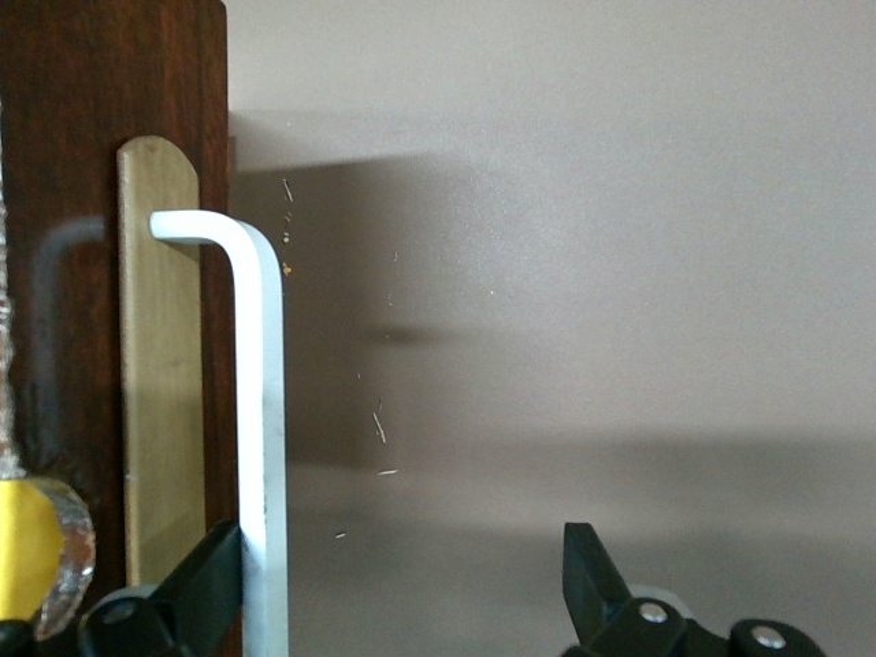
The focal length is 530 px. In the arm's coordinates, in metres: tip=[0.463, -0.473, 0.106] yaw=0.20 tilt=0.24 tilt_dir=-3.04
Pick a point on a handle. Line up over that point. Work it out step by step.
Handle: pixel (262, 440)
Going straight down, the gripper lands at: (476, 438)
Offset right in the image ≈ -0.028 m
Offset up in the image ≈ 0.037 m
Image right, in the arm's axes = (cos(yaw), sin(yaw)) = (cos(0.20), sin(0.20)) = (0.980, 0.199)
Image up, in the arm's axes = (-sin(yaw), cos(yaw)) = (-0.199, 0.980)
Move = offset right × image right + offset up × image up = -0.028 × (0.980, 0.199) + 0.037 × (-0.199, 0.980) = (-0.035, 0.031) m
New position = tip + move = (0.463, -0.473) + (-0.035, 0.031) = (0.428, -0.442) m
Length of the move = √((-0.035)² + 0.031²) = 0.047 m
Lined up to begin with (within 0.02 m)? 0.047 ≥ 0.02, so no
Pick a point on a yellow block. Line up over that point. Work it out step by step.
Yellow block: pixel (26, 559)
Going straight down, the gripper lands at: (476, 438)
Offset right in the image ≈ -0.071 m
Offset up in the image ≈ 0.015 m, ignoring height (the point only appears below the landing spot because of the viewpoint)
Image right, in the arm's axes = (cos(yaw), sin(yaw)) = (cos(0.20), sin(0.20)) = (0.980, 0.199)
Image up, in the arm's axes = (-sin(yaw), cos(yaw)) = (-0.199, 0.980)
Move = offset right × image right + offset up × image up = -0.071 × (0.980, 0.199) + 0.015 × (-0.199, 0.980) = (-0.073, 0.001) m
New position = tip + move = (0.463, -0.473) + (-0.073, 0.001) = (0.390, -0.472) m
Length of the move = √((-0.073)² + 0.001²) = 0.073 m
Lined up to begin with (within 0.02 m)? 0.073 ≥ 0.02, so no
